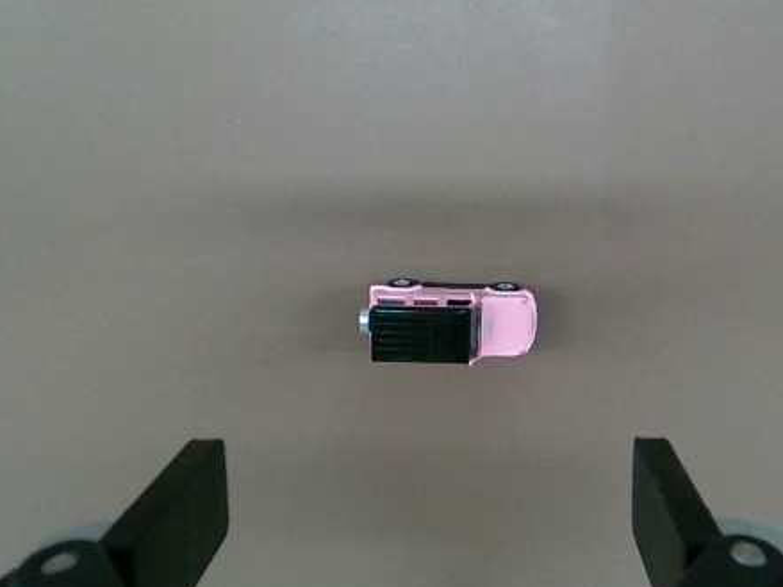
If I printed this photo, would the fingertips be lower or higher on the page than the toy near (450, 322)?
The fingertips are lower in the photo.
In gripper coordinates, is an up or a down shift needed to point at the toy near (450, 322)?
The gripper should go down.
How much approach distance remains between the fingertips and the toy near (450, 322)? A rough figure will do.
Close to 32 centimetres.
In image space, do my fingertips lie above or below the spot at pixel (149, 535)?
In the image, the fingertips are above the spot at pixel (149, 535).
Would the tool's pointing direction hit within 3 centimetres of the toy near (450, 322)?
No
